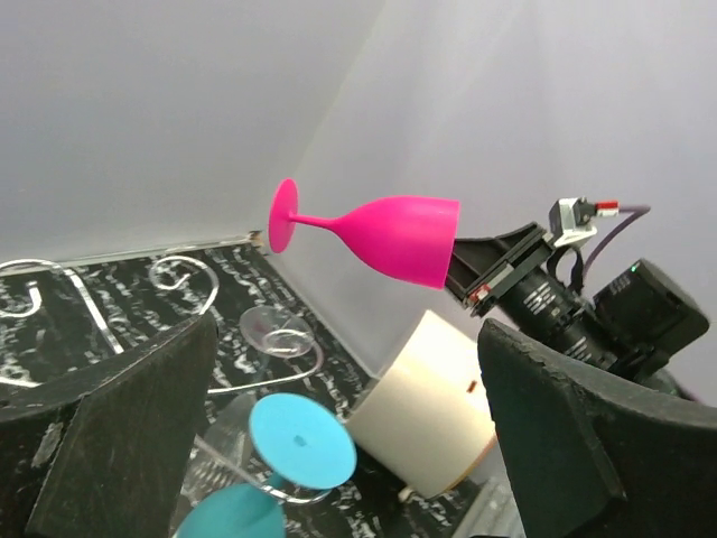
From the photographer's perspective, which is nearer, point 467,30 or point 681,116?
point 681,116

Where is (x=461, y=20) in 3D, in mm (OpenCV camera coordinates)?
(186, -422, 730)

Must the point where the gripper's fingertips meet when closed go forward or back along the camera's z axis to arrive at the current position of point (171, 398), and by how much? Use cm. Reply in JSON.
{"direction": "back", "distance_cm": 3.5}

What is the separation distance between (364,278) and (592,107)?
508 millimetres

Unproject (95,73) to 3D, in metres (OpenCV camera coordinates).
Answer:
(-0.345, -0.269, 0.586)

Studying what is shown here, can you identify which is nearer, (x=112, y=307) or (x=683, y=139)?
(x=683, y=139)

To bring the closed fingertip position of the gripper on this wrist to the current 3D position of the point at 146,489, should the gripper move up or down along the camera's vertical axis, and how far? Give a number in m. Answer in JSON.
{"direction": "down", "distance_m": 0.031}

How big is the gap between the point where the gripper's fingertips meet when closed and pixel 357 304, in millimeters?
805

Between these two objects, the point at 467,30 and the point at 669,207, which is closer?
the point at 669,207

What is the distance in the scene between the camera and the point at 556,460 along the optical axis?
0.09 metres

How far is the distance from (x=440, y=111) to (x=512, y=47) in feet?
0.49

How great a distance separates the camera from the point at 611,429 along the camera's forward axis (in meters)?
0.07

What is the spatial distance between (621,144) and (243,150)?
0.65m

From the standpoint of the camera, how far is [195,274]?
0.86 meters

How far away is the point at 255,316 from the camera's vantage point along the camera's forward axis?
0.35 meters

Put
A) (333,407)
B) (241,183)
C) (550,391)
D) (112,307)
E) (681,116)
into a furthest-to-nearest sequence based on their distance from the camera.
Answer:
(241,183) → (333,407) → (112,307) → (681,116) → (550,391)

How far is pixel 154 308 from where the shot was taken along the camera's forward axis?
29.36 inches

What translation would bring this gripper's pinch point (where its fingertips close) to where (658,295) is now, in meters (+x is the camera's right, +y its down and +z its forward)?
(0.238, -0.001, 0.183)

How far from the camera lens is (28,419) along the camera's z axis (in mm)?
67

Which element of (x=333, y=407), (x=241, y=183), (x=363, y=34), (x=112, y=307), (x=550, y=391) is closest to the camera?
(x=550, y=391)

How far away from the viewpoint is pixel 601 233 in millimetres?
640

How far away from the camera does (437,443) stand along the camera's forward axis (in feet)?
1.96

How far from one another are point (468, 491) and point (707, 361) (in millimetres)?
438

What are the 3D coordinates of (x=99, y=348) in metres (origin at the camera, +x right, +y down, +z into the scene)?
(-0.368, 0.111, 0.638)

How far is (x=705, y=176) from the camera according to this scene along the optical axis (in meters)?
0.56

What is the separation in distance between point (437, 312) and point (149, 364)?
770mm

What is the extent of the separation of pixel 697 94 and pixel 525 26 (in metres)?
0.26
